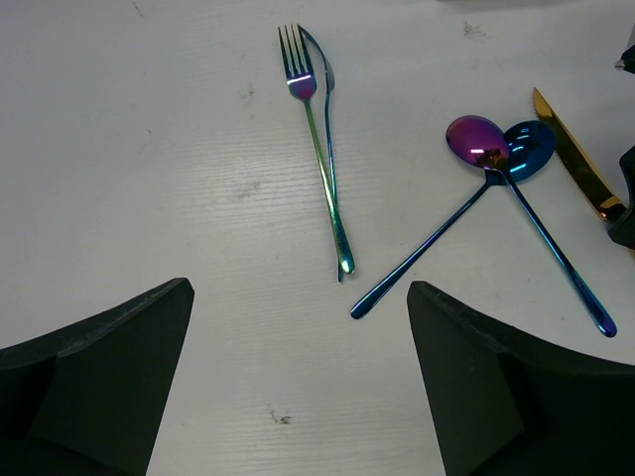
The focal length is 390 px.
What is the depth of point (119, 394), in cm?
9.6
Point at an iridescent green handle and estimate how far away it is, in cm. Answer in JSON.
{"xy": [344, 255], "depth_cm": 30.6}
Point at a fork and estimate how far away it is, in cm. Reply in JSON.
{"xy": [299, 68], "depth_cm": 32.3}
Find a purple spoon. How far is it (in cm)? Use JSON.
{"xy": [474, 138], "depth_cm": 30.0}
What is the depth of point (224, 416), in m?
0.315
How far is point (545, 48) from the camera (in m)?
0.317
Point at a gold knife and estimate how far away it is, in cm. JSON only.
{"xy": [573, 158], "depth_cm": 30.6}
